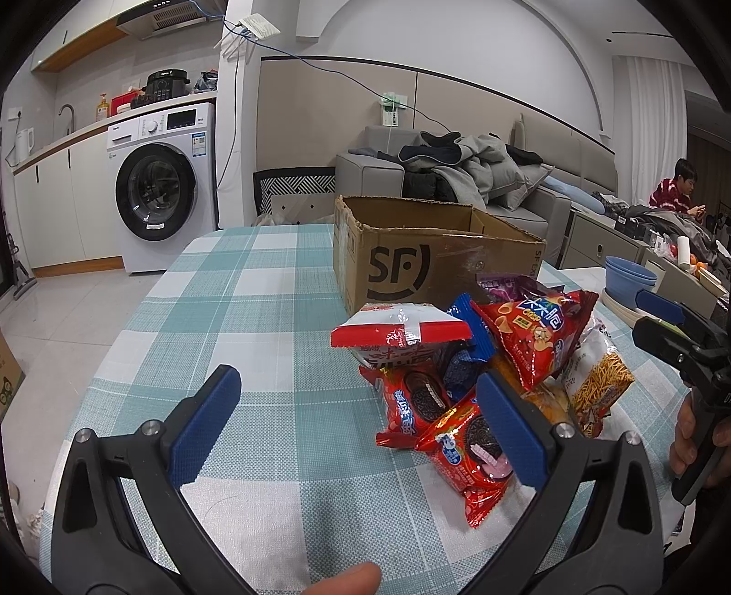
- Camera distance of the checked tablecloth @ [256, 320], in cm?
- 27.8cm.
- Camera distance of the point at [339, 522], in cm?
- 12.3cm.
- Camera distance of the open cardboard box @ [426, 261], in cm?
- 24.3cm.
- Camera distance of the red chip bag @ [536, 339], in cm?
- 15.3cm.
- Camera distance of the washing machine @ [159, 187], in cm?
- 108.6cm.
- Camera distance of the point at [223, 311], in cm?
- 28.4cm.
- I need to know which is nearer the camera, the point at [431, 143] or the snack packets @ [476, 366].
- The snack packets @ [476, 366].
